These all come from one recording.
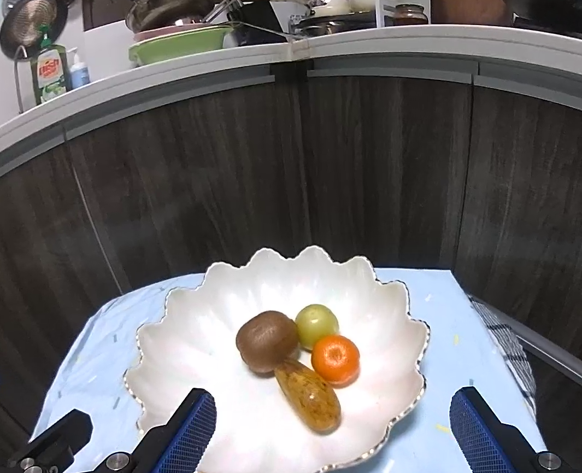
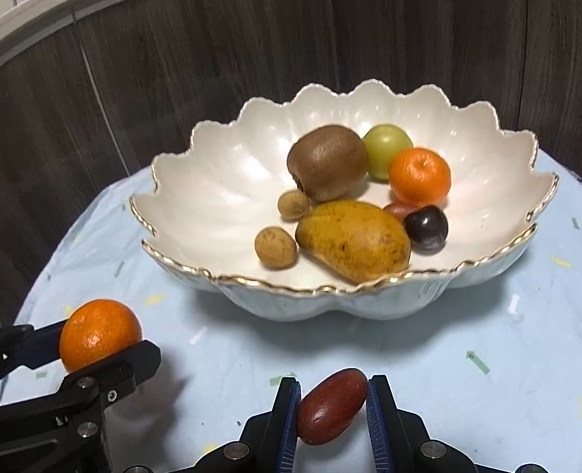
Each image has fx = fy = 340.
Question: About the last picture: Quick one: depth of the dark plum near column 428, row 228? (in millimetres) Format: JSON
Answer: {"estimate_mm": 197}

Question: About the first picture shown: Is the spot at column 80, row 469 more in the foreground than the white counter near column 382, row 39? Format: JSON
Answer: {"estimate": true}

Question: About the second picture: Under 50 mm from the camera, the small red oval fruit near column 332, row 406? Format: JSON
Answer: {"estimate": false}

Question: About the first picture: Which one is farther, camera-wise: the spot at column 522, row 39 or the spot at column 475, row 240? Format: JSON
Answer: {"estimate": "spot at column 475, row 240"}

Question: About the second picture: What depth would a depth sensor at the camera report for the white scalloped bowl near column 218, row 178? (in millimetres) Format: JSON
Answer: {"estimate_mm": 294}

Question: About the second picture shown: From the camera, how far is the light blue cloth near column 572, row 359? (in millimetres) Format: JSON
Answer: {"estimate_mm": 127}

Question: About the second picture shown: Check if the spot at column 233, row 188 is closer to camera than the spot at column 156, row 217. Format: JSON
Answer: {"estimate": false}

